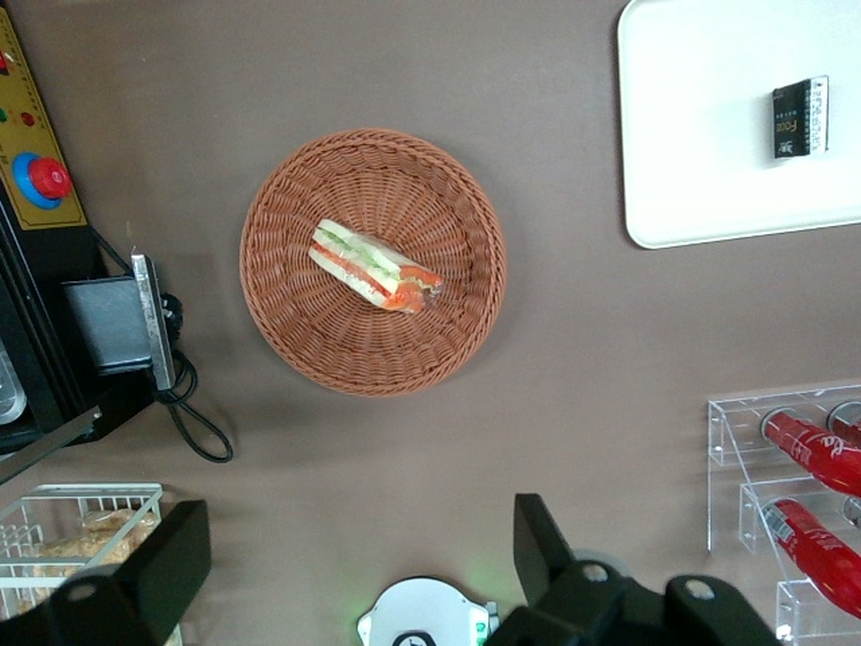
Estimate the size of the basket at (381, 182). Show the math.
Actual span ≈ 29.4 cm
Edge pixels: (373, 129), (373, 396)
Span in pixels = 396 - 129 = 267 px
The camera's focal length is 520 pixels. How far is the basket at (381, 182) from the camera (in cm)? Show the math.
Depth = focal length * actual span / span in pixels = 520 * 29.4 / 267 = 57.3 cm
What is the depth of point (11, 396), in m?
0.530
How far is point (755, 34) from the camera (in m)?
0.547
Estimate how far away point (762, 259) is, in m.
0.610
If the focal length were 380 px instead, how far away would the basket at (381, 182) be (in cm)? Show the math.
Depth = focal length * actual span / span in pixels = 380 * 29.4 / 267 = 41.8 cm
